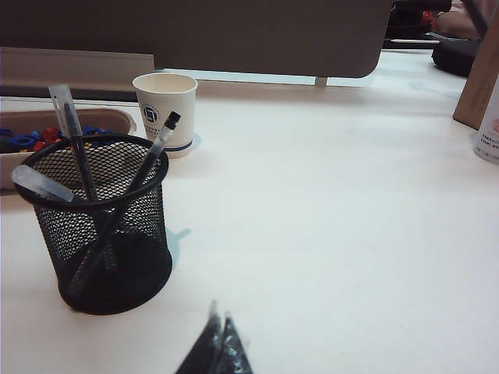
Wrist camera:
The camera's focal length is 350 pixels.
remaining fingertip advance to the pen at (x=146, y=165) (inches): 6
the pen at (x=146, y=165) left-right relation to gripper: left
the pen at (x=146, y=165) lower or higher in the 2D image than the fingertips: higher
